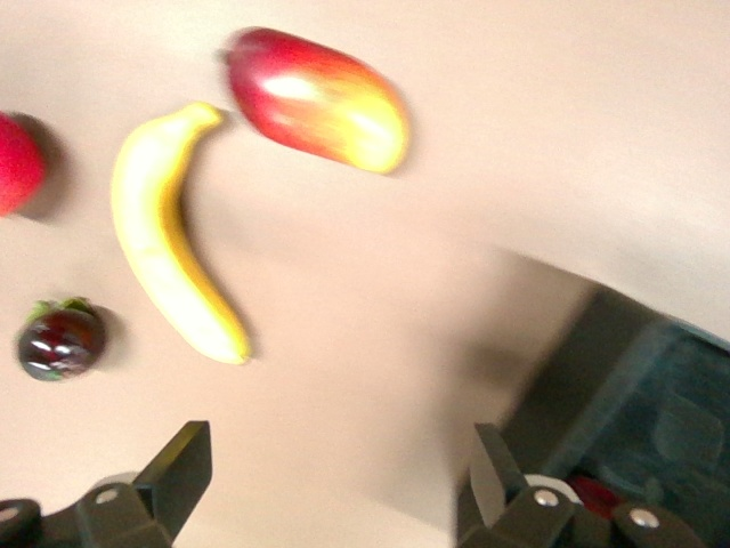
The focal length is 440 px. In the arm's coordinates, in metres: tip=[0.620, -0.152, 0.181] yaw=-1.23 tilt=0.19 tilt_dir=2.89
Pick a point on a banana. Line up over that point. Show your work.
Banana: at (153, 160)
Where the gripper would land: (380, 302)
Gap right in the image ~ -0.150 m
Gap up in the image ~ 0.109 m
Image right, in the arm's axes = (cos(yaw), sin(yaw)) = (cos(-1.23), sin(-1.23)) = (0.334, -0.942)
Image up, in the arm's axes = (-sin(yaw), cos(yaw)) = (0.942, 0.334)
Move = gap right * image right + gap up * image up = -0.150 * (0.334, -0.942) + 0.109 * (0.942, 0.334) = (0.053, 0.178) m
Goal = tip + move = (0.620, -0.152) + (0.053, 0.178) = (0.673, 0.026) m
Distance to move = sqrt(0.053**2 + 0.178**2) = 0.186 m
Lined up already (within 0.02 m)? 0.186 >= 0.02, so no
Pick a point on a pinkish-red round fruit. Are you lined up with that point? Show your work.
Pinkish-red round fruit: at (21, 160)
Where the gripper would land: (380, 302)
Gap right in the image ~ -0.247 m
Gap up in the image ~ 0.111 m
Image right, in the arm's axes = (cos(yaw), sin(yaw)) = (cos(-1.23), sin(-1.23)) = (0.334, -0.942)
Image up, in the arm's axes = (-sin(yaw), cos(yaw)) = (0.942, 0.334)
Move = gap right * image right + gap up * image up = -0.247 * (0.334, -0.942) + 0.111 * (0.942, 0.334) = (0.022, 0.270) m
Goal = tip + move = (0.620, -0.152) + (0.022, 0.270) = (0.642, 0.118) m
Distance to move = sqrt(0.022**2 + 0.270**2) = 0.271 m
Lined up (within 0.02 m)? 0.271 >= 0.02, so no
